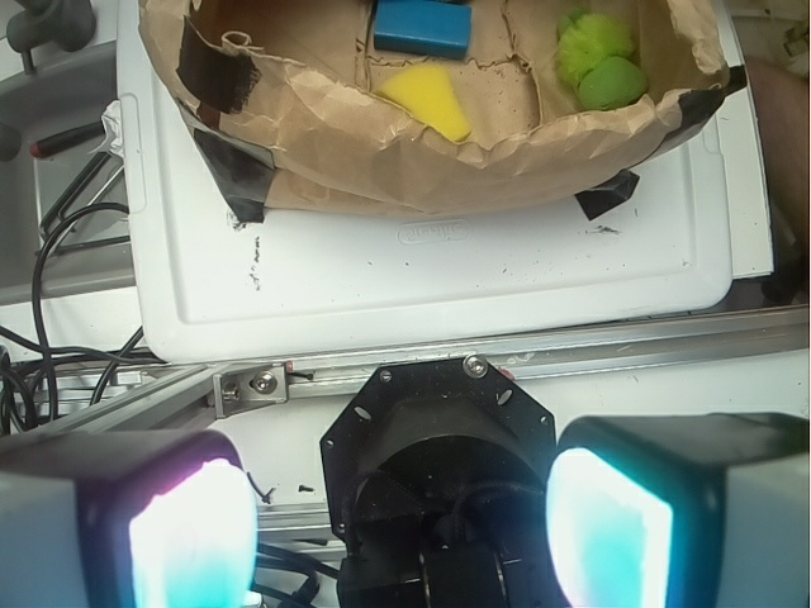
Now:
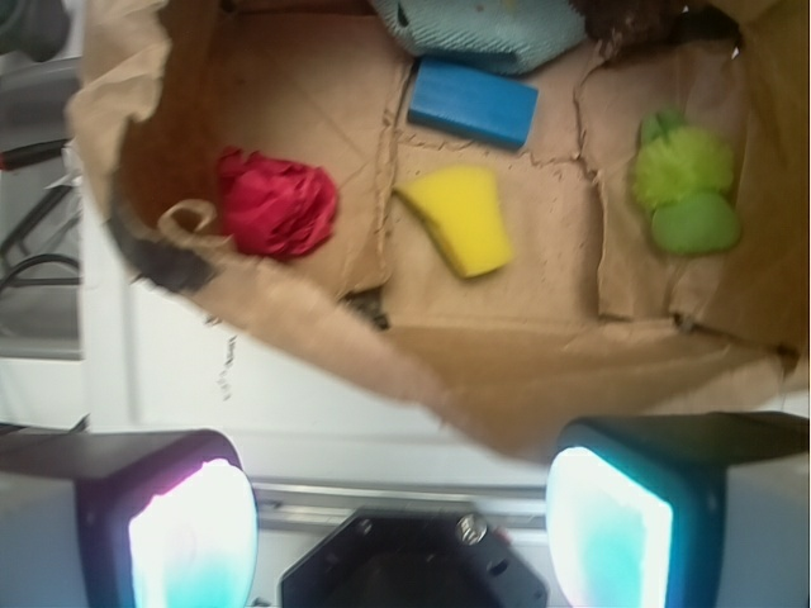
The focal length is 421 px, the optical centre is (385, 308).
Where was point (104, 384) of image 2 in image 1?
[152, 294]
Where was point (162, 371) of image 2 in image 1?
[201, 275]
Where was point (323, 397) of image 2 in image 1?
[337, 274]
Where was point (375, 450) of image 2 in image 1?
[386, 313]
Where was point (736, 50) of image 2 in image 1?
out of view
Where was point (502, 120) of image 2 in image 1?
[447, 33]
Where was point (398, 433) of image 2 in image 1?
[403, 296]
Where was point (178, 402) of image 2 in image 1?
[217, 298]
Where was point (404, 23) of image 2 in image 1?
out of view
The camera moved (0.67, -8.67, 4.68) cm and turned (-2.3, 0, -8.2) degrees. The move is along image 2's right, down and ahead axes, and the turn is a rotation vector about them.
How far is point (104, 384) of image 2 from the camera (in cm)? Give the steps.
In image 1: (152, 294)
Lens distortion: too large to triangulate
Depth ≈ 23.1 cm
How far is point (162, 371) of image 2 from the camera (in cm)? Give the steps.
In image 1: (201, 275)
Lens distortion: small
Without the rotation = (201, 275) rotated by (2.3, 0, 8.2) degrees = (208, 232)
Disparity in y = 232 − 371 = -139 px
Pixels from centre = 232 − 308 = -76 px
Depth = (focal length × move down − pixels from centre × move ahead) / disparity = (421 × (-8.67) − (-76) × 4.68) / (-139) = (-3650.07 − (-355.68)) / (-139) = -3294.39 / (-139) = 23.7 cm
